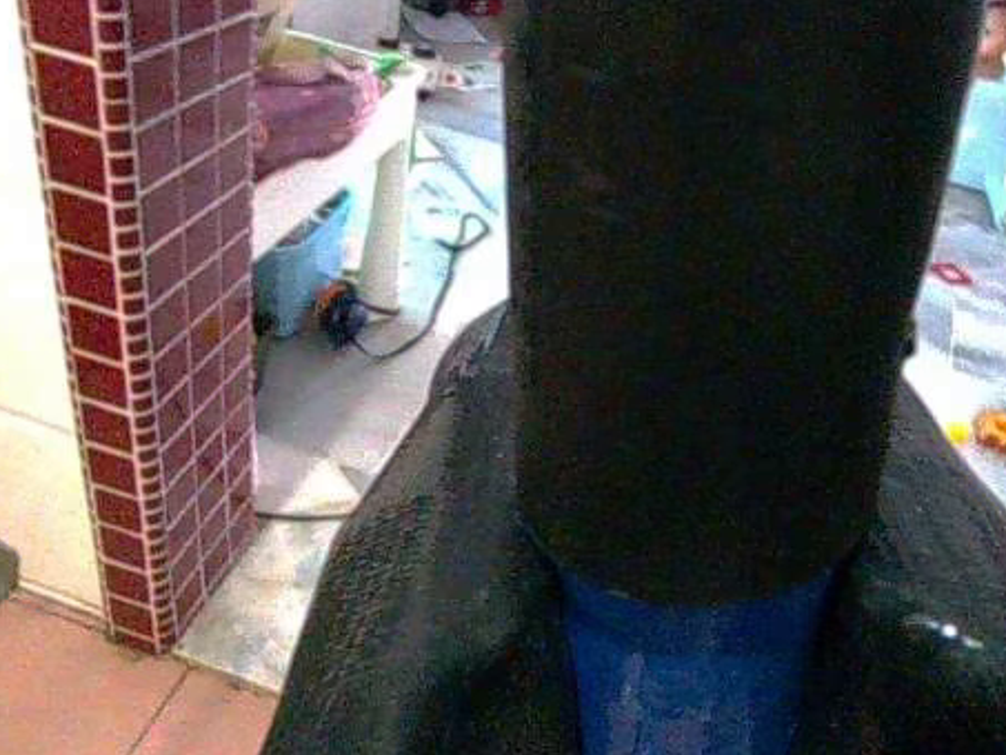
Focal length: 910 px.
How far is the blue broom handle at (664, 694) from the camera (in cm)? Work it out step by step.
True span ≈ 1.6 cm
Edges: (579, 692), (797, 698)
Span in pixels = √((797 - 579)² + (698 - 692)²) = 218 px
Distance from the camera = focal length · true span / span in pixels = 910 · 1.6 / 218 = 6.7 cm
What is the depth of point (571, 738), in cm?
6.5
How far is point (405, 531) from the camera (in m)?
0.063
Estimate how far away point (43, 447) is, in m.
0.810
